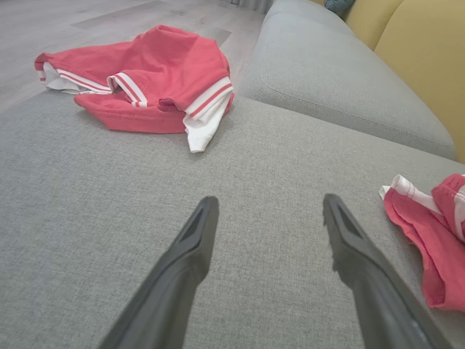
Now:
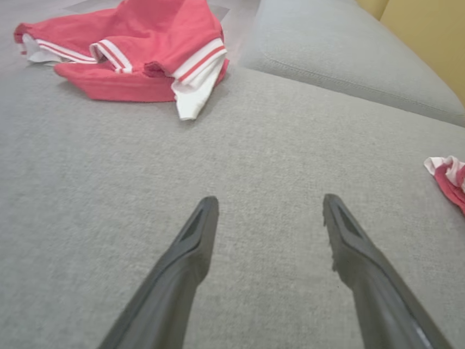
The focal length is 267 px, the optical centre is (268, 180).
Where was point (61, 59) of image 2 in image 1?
[79, 87]
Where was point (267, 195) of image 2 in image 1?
[268, 225]
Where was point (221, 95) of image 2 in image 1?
[226, 127]
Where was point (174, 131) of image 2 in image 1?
[185, 162]
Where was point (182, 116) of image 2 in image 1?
[192, 149]
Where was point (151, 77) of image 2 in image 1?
[165, 111]
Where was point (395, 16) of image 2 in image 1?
[389, 47]
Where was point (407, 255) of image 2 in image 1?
hidden
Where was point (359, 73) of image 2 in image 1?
[353, 104]
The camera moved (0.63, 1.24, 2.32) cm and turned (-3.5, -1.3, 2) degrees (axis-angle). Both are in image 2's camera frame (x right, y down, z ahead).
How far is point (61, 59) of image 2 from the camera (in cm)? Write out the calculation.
Same point in image 1: (79, 87)
Lens distortion: too large to triangulate
Depth by eye ≈ 28.4 cm
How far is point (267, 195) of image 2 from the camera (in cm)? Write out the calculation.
Same point in image 1: (268, 225)
Lens distortion: small
Without the rotation = (268, 225) rotated by (3.5, 1.3, -2) degrees = (275, 208)
Parallax in y = 208 - 195 = 13 px
Pixels from centre = 208 - 180 = 28 px
Depth = (focal length * move down - pixels from centre * move ahead) / parallax = (267 * 1.24 - 28 * 2.32) / 13 = (331.08 - 64.96) / 13 = 266.12 / 13 = 20.5 cm
